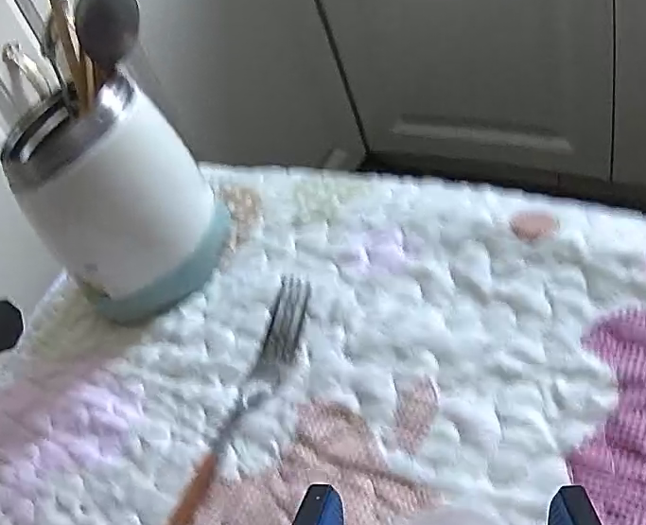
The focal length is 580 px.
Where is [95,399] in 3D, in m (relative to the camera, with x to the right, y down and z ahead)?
(-0.136, 0.074, 0.317)

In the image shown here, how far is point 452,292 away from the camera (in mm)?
279

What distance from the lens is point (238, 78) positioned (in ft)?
2.583

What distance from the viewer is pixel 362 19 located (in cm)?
88.7

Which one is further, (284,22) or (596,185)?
(596,185)

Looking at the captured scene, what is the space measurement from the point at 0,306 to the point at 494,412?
201 mm

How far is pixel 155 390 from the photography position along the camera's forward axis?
0.305m

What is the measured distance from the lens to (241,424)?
27.1cm

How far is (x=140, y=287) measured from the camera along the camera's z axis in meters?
0.327

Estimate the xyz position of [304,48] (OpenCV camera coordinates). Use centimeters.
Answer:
(-4.1, -34.4, 90.0)

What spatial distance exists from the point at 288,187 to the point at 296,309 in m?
0.105

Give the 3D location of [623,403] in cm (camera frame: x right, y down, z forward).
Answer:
(12.3, 5.6, 21.3)

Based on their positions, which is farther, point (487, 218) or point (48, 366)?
point (48, 366)

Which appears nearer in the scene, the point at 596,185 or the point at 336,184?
the point at 336,184

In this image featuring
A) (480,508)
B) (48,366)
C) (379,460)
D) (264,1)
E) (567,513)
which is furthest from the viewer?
(264,1)

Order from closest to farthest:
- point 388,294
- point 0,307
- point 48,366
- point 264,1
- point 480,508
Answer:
point 0,307
point 480,508
point 388,294
point 48,366
point 264,1

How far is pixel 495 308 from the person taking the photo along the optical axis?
0.871ft

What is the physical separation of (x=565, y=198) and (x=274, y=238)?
2.537ft

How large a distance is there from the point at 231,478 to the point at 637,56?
29.57 inches

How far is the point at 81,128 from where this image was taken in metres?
0.271

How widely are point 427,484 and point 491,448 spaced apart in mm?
30

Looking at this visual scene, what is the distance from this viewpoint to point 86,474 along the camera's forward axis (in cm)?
28.4

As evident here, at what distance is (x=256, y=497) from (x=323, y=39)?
83.7cm
